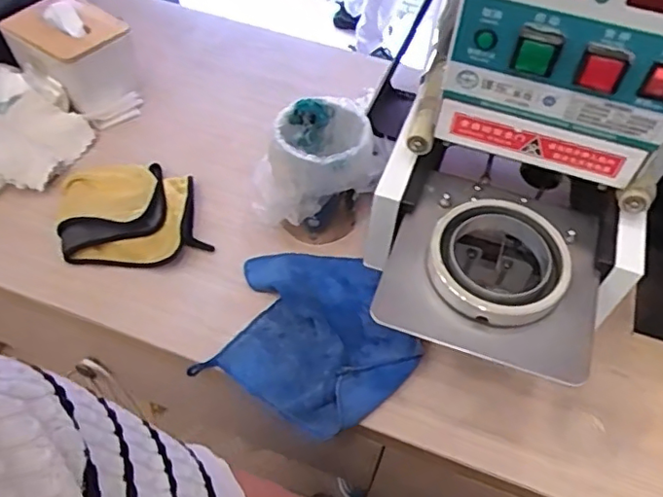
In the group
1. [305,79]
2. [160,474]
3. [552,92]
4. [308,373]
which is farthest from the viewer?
[305,79]

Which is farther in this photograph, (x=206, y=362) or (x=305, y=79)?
(x=305, y=79)

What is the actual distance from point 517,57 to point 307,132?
0.298 m

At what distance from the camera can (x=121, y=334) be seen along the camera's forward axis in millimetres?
653

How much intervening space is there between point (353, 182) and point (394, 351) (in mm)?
194

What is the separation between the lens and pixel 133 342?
651mm

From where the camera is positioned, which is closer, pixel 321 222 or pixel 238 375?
pixel 238 375

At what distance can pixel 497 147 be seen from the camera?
0.524m

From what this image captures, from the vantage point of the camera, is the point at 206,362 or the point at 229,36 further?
the point at 229,36

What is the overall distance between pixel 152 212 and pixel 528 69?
1.548 feet

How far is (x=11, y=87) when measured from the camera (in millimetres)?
816

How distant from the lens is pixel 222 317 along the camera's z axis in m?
0.653

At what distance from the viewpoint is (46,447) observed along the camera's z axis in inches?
8.18

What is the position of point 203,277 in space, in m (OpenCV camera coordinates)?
(-0.152, 0.035, 0.689)

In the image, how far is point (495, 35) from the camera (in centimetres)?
43.7

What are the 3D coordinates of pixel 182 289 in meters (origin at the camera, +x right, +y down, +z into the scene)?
(-0.174, 0.048, 0.677)

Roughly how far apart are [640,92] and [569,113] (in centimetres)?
5.4

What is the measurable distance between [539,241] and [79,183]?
21.64 inches

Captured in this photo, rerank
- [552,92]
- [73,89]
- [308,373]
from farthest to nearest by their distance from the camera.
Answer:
[73,89]
[308,373]
[552,92]

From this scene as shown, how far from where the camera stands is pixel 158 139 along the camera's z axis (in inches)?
33.15

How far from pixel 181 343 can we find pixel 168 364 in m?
0.026

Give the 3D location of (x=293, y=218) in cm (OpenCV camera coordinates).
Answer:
(-4.4, -3.5, 67.2)

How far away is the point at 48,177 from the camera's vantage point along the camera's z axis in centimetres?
75.1
